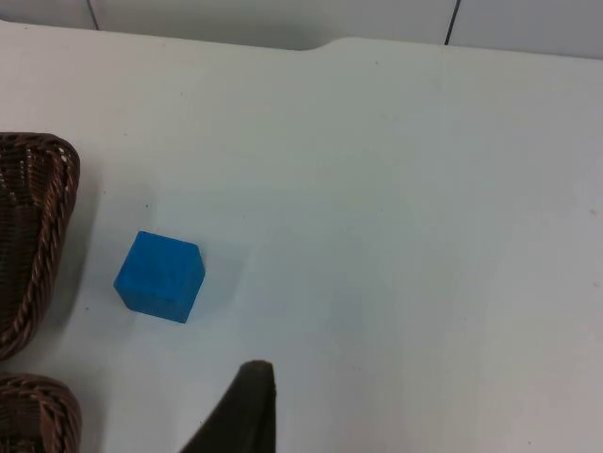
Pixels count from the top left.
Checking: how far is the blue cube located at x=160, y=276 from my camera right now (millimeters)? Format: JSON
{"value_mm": 430}

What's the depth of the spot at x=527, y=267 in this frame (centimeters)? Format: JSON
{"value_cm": 49.7}

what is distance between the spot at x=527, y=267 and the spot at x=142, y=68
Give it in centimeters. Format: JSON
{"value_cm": 42.7}

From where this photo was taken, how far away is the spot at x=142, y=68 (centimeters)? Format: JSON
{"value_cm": 60.5}

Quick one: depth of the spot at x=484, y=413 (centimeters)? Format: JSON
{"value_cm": 43.3}

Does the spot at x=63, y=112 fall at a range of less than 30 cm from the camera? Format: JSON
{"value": false}

